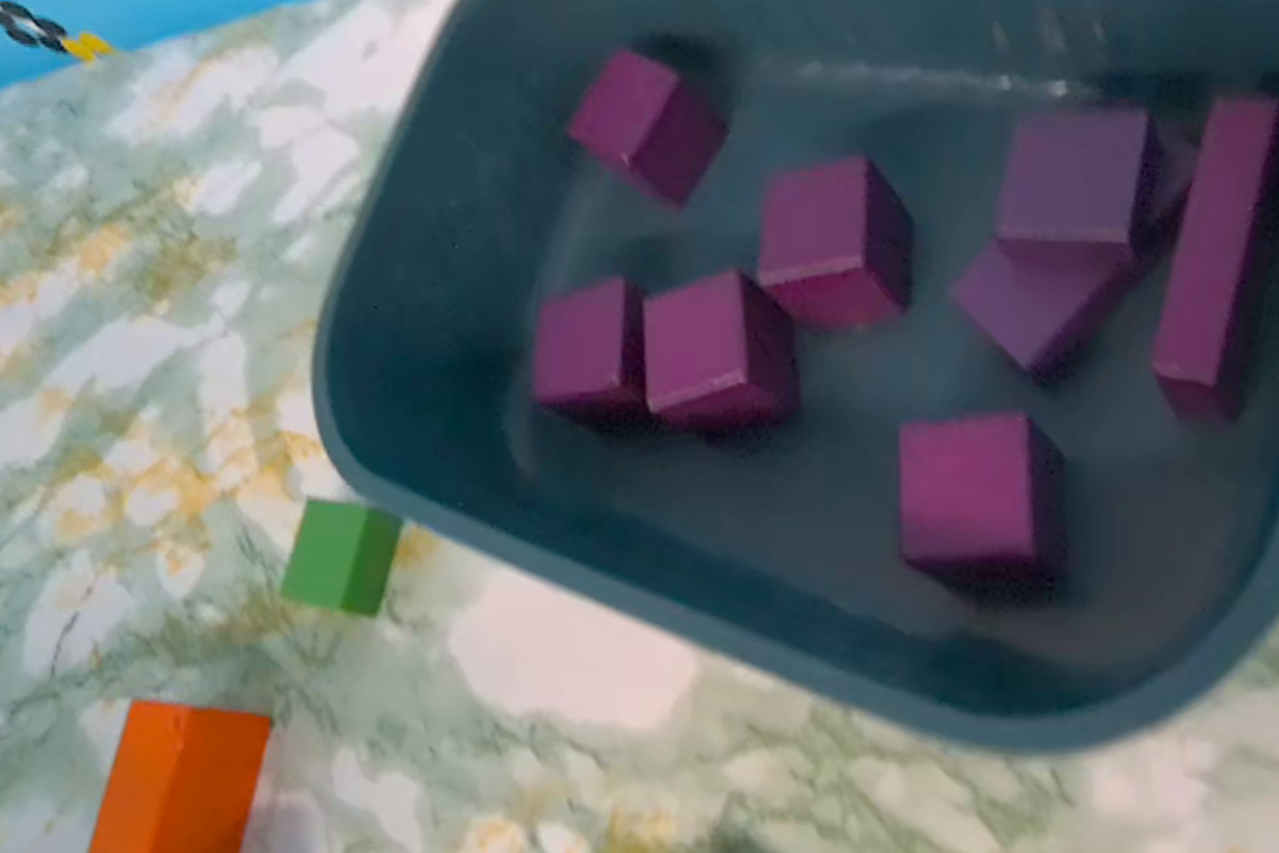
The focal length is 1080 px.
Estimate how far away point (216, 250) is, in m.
0.429
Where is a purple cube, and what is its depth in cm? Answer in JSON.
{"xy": [834, 263], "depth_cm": 25.9}
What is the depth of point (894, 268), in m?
0.275
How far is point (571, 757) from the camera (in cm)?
28.3
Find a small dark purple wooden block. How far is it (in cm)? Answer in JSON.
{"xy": [586, 371], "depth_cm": 28.3}
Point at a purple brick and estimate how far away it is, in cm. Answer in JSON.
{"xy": [715, 331], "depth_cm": 26.8}
